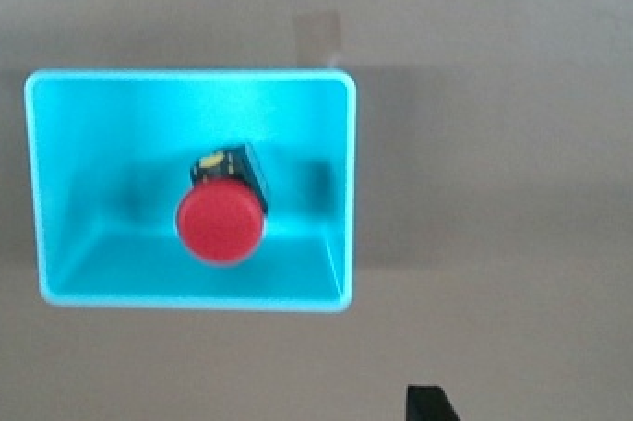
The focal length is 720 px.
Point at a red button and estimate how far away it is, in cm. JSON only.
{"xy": [220, 215], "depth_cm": 30.7}
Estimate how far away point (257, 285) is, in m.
0.342
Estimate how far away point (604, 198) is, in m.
0.375
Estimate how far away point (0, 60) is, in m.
0.382
